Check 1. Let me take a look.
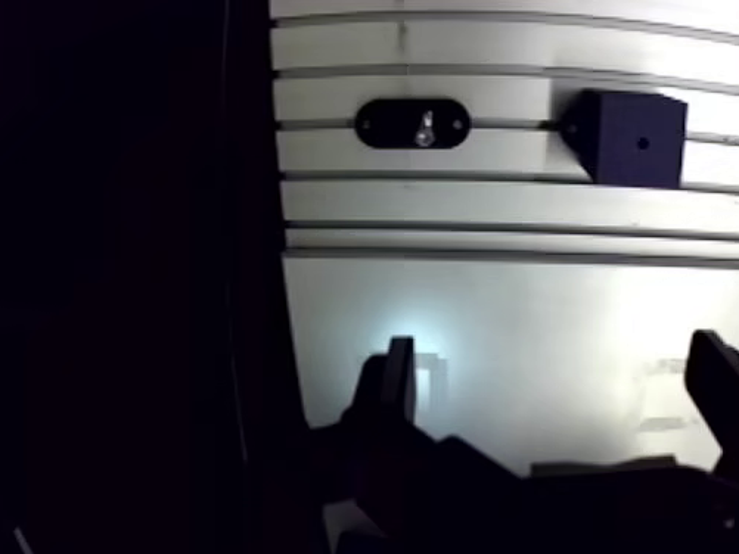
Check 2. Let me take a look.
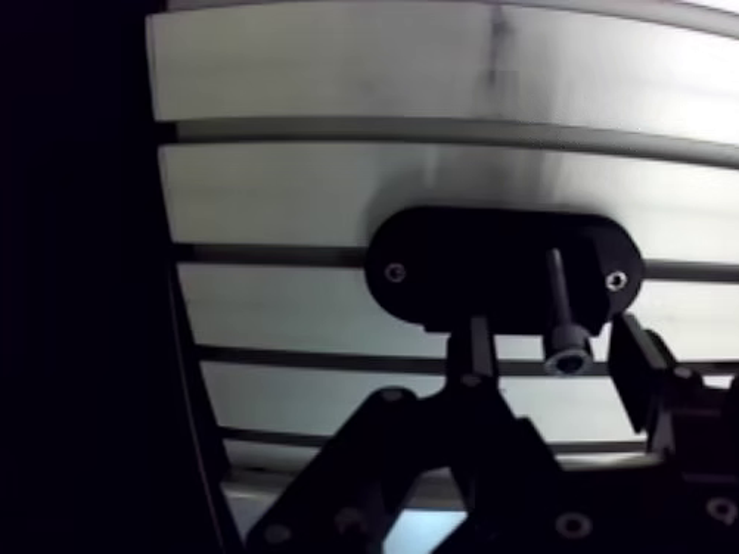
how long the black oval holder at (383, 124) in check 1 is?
About 10.5 cm.
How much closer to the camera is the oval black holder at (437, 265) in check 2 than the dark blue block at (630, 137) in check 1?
23.0 cm.
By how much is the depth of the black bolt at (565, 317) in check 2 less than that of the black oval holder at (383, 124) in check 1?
31.2 cm.
